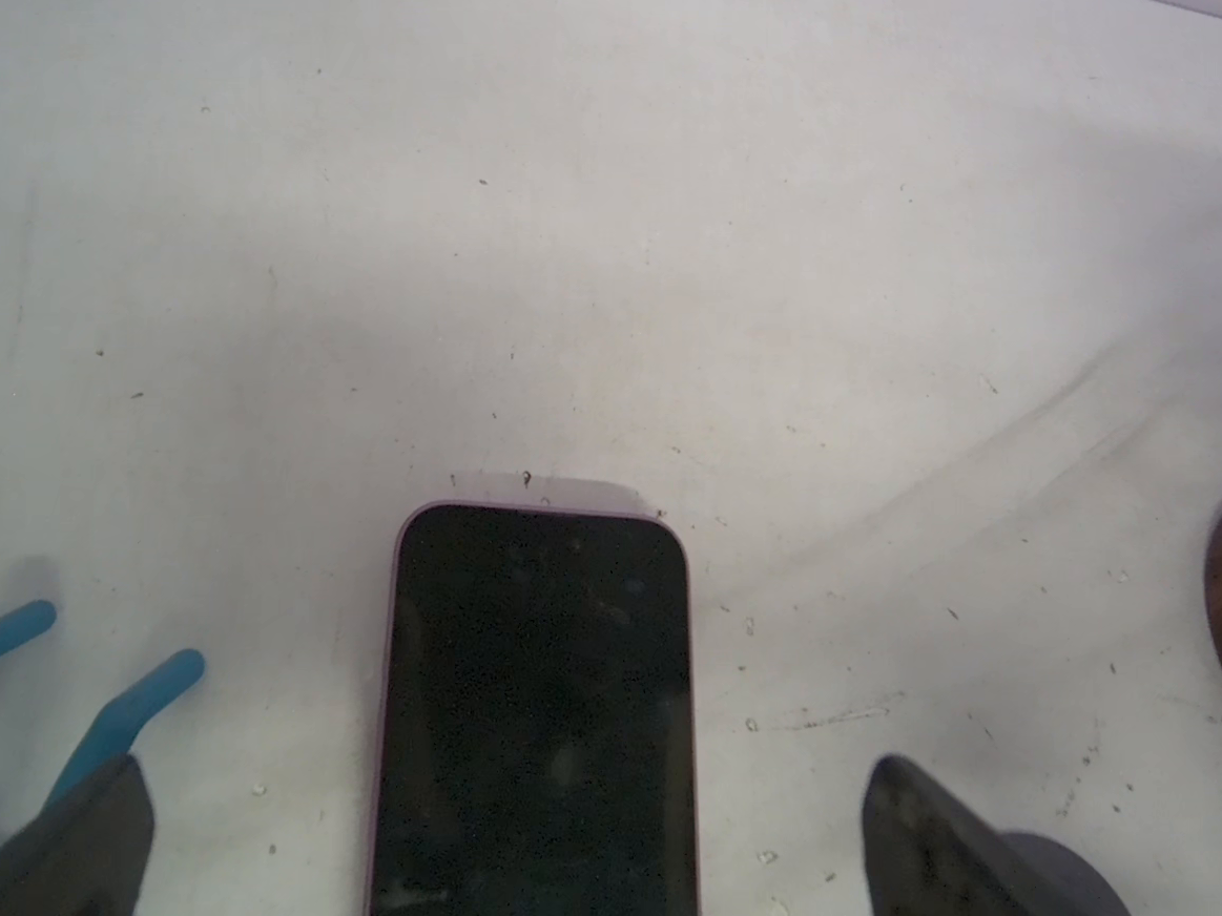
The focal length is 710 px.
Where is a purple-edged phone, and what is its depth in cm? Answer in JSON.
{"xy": [534, 871], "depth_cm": 14.9}
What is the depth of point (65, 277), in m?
0.176
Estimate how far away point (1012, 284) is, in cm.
23.5
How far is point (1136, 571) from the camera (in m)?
0.209
